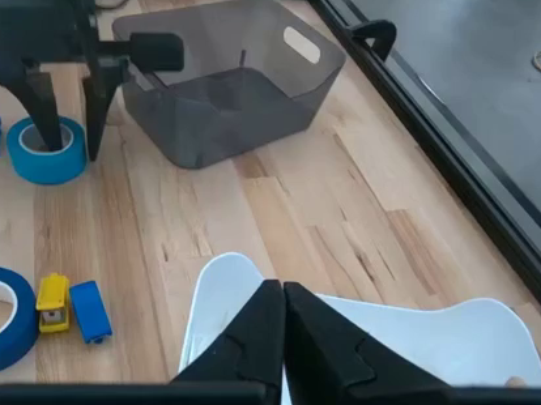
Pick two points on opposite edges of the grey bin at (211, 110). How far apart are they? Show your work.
Actual size: about 21.3 cm
Opposite edges: (125, 97), (343, 64)
Size in pixels = sqrt((343 - 125)^2 + (97 - 64)^2) = 220 px
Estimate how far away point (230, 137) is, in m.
0.381
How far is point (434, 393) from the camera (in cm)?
3.7
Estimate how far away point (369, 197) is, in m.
0.414
